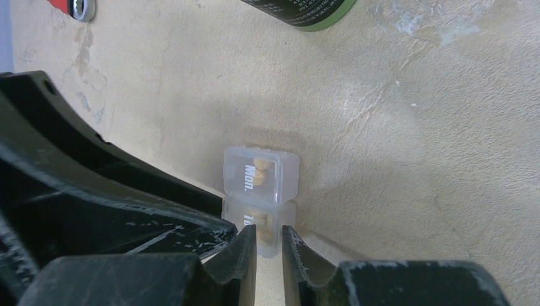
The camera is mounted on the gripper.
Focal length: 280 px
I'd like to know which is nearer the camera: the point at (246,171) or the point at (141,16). point at (246,171)
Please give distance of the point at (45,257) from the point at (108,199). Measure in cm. 3.1
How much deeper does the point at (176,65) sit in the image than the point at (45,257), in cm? 11.0
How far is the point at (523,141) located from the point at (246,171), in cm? 12.0
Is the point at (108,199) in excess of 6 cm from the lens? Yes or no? Yes
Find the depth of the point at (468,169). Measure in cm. 11.1
